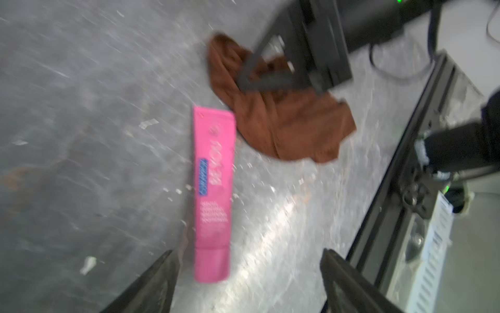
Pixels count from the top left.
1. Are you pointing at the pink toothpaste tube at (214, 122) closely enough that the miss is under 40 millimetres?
No.
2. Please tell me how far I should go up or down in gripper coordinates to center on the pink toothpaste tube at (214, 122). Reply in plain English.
For the arm to point straight at the pink toothpaste tube at (214, 122), its up/down shift in the tool frame is 37 millimetres up.
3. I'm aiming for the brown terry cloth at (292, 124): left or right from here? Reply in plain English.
With the gripper as reference, the brown terry cloth at (292, 124) sits to the right.
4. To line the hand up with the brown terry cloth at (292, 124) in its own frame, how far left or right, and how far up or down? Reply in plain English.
To center the brown terry cloth at (292, 124) on the tool axis, the gripper moves 53 millimetres right and 27 millimetres up.
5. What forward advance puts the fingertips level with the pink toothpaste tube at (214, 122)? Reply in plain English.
The forward offset of the pink toothpaste tube at (214, 122) from the gripper's fingertips along the approach axis is 113 millimetres.
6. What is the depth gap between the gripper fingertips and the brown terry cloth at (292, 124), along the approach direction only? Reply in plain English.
Along where the gripper points, the separation between its tips and the brown terry cloth at (292, 124) is 141 millimetres.
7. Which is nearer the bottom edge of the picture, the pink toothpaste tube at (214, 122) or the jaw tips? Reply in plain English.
The jaw tips are nearer the bottom of the picture than the pink toothpaste tube at (214, 122).
